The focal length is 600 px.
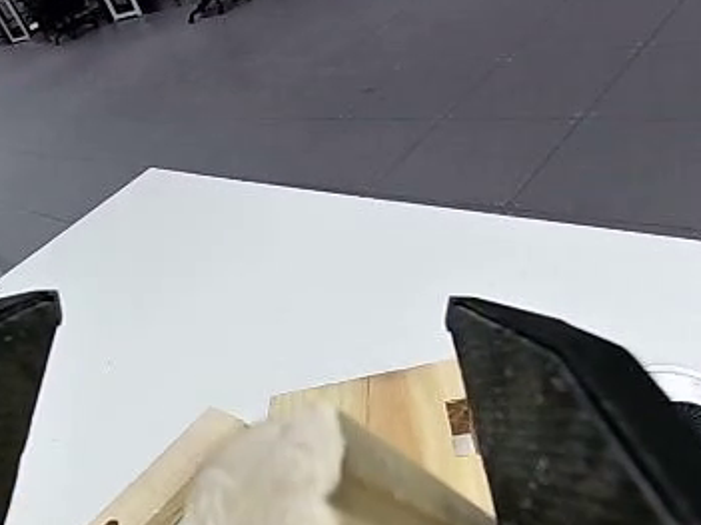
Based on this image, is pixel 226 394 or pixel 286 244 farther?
pixel 286 244

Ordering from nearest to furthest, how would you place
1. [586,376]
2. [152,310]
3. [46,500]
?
[586,376] → [46,500] → [152,310]

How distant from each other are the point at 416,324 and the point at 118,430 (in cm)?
22.7

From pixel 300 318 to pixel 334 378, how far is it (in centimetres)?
7.3

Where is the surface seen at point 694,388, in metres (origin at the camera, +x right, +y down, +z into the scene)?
(0.169, 0.063, 0.334)

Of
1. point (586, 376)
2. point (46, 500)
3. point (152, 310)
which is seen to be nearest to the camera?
point (586, 376)

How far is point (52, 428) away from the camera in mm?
442

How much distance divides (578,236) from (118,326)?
38.0 centimetres

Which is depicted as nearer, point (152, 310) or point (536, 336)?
point (536, 336)

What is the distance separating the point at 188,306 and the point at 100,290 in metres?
0.131

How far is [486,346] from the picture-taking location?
0.290 feet

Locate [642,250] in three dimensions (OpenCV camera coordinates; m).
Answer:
(0.182, -0.008, 0.419)

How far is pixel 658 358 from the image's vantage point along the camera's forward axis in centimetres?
35.4

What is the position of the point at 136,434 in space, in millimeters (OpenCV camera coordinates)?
(-152, 123, 414)

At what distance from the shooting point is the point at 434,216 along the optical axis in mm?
517

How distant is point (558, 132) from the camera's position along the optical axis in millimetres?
1786

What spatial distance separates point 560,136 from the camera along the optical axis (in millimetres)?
1765

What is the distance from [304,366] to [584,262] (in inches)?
7.73

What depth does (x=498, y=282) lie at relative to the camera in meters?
0.433

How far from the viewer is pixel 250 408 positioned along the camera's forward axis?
404mm

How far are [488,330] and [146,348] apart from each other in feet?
1.474

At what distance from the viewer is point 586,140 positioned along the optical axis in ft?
5.626

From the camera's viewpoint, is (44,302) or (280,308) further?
(280,308)
